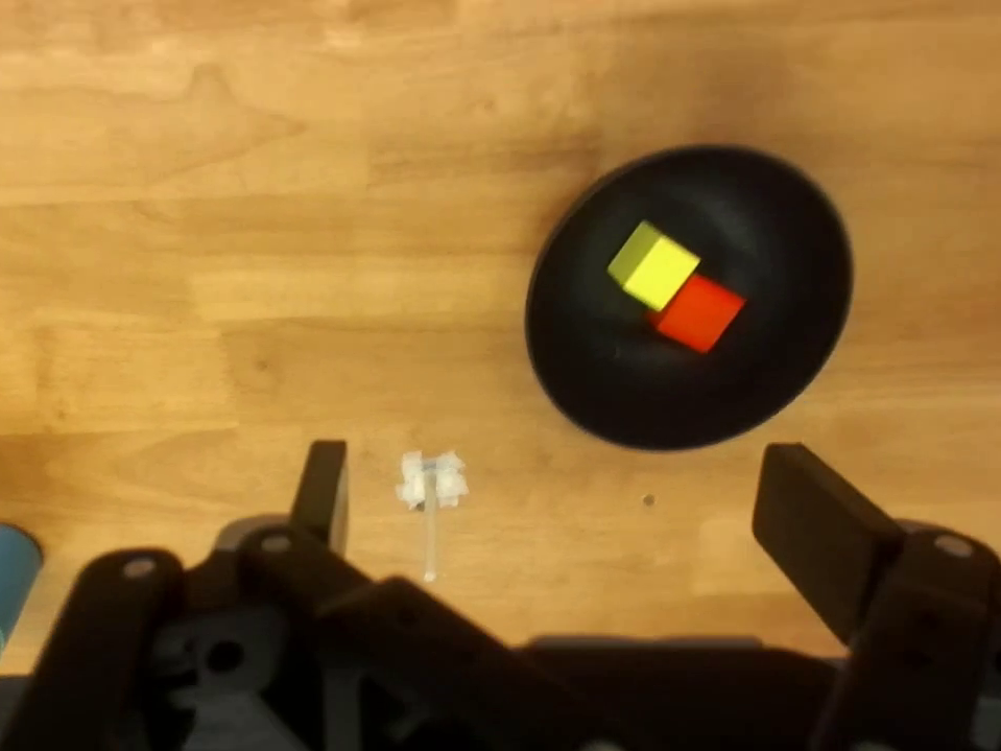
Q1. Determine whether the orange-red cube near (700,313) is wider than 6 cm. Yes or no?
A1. no

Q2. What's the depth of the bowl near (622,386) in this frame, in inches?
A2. The z-distance from the camera to the bowl near (622,386) is 18.6 in.

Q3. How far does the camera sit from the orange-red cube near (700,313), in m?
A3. The distance between the lens and the orange-red cube near (700,313) is 0.439 m.

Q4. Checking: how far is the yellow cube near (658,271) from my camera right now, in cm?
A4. The yellow cube near (658,271) sits 42.8 cm from the camera.

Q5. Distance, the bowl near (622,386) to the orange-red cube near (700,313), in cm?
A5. Measured point to point, the bowl near (622,386) and the orange-red cube near (700,313) are 6.4 cm apart.

